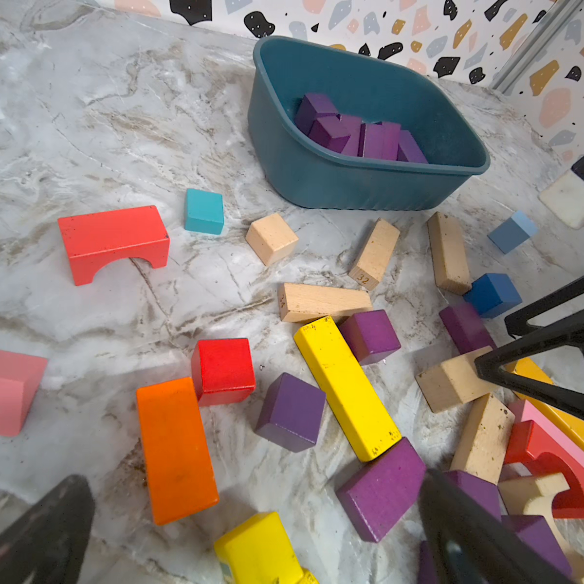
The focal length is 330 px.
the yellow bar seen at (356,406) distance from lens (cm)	21
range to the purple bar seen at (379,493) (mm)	189
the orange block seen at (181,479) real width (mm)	28
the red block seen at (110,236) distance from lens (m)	0.19
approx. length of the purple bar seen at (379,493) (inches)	2
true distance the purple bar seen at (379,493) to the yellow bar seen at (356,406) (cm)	5
